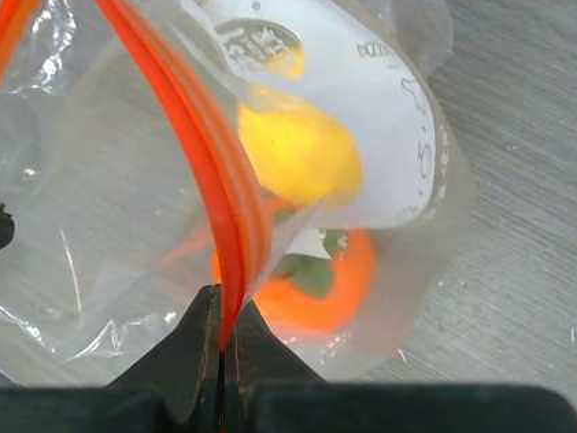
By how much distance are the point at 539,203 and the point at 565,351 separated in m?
0.088

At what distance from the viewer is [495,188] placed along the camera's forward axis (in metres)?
0.318

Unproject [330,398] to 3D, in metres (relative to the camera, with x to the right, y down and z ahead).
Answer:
(0.003, 0.012, 0.035)

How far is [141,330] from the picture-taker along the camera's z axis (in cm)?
36.3

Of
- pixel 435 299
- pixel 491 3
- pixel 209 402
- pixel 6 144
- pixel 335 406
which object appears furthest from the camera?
pixel 6 144

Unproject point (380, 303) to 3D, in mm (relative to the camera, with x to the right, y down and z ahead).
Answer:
(56, 53, 336)

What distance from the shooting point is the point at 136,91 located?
13.30 inches

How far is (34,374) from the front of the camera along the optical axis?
0.380 meters

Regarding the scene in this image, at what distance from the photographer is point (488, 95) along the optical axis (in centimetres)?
31.2

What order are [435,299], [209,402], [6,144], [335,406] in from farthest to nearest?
[6,144] → [435,299] → [209,402] → [335,406]

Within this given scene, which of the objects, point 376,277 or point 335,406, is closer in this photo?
point 335,406

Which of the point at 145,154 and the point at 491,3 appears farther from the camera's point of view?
the point at 145,154

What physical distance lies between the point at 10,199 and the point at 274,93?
231 mm

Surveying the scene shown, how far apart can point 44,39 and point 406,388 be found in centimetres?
36.9

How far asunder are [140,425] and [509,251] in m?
0.317

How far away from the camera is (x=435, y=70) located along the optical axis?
314mm

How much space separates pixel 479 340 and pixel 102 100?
0.279 meters

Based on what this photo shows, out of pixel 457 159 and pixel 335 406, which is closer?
pixel 335 406

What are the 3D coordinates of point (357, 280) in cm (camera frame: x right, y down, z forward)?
(3.9, 3.7, 32.0)

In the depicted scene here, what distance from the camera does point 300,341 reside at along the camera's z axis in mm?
340

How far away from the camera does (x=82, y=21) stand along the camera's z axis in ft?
1.096

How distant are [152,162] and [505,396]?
1.076 ft

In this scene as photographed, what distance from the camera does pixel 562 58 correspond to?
0.304 m
